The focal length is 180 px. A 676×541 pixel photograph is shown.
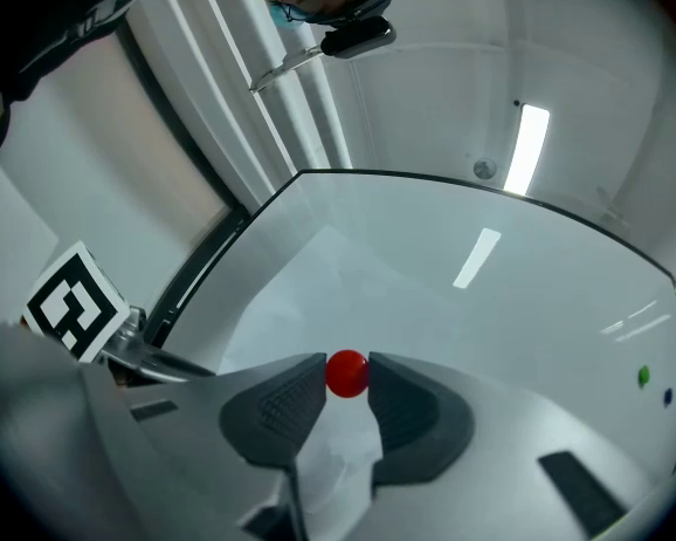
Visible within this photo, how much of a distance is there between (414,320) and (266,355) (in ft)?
0.648

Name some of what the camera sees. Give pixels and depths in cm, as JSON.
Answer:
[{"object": "red magnet", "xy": [349, 372], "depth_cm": 10.5}]

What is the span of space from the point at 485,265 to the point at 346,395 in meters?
0.228

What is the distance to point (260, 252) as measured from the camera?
1.128 ft

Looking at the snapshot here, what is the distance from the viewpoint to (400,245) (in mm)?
251

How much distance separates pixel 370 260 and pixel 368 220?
8.8 cm

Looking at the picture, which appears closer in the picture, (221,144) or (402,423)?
(402,423)

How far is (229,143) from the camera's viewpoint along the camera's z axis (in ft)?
2.208

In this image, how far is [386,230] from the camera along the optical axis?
0.277 meters

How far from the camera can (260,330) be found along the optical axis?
9.67 inches

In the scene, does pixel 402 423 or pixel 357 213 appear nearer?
pixel 402 423

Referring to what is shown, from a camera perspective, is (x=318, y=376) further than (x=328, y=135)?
No

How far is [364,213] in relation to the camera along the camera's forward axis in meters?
0.313

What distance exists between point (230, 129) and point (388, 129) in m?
1.265

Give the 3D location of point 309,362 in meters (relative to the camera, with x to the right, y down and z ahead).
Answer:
(-0.017, 0.052, 0.094)

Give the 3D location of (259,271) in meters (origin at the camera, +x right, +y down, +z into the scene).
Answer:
(-0.147, 0.002, 0.316)

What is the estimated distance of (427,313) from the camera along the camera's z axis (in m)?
0.187

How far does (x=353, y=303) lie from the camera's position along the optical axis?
224mm
